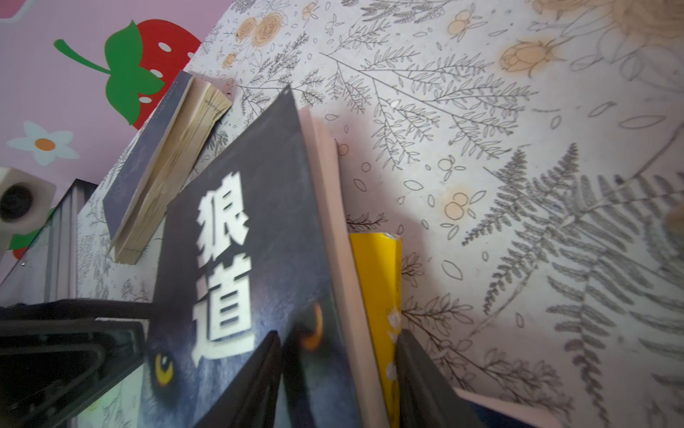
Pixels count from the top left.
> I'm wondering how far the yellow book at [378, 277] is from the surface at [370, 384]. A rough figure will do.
4 centimetres
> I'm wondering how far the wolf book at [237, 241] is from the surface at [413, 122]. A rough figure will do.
12 centimetres
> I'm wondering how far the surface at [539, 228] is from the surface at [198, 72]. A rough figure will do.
36 centimetres
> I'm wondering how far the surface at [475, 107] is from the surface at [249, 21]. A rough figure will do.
27 centimetres
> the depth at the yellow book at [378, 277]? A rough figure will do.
10 centimetres
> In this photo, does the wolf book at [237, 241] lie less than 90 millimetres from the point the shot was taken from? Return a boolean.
false
